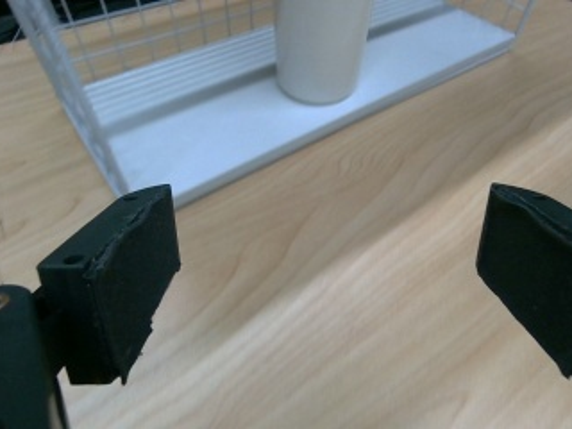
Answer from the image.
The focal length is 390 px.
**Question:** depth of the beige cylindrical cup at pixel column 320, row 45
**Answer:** 25.8 cm.

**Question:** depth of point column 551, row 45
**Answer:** 39.8 cm.

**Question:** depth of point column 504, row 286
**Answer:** 9.0 cm.

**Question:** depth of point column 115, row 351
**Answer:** 7.3 cm.

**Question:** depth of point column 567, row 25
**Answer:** 42.8 cm.

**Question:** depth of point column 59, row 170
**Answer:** 27.8 cm.

